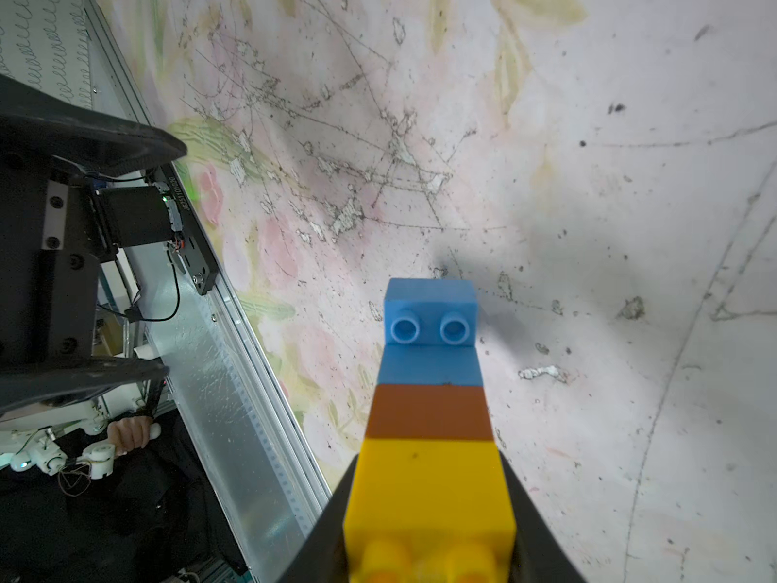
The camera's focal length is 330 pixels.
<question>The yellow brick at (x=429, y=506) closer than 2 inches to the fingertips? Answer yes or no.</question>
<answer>Yes</answer>
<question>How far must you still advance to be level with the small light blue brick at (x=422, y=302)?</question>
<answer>About 3.3 centimeters</answer>
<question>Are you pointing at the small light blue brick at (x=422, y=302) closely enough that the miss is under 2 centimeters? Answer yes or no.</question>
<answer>No</answer>
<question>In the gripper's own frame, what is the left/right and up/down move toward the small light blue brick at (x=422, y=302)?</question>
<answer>0.1 centimeters to the left, 3.5 centimeters up</answer>
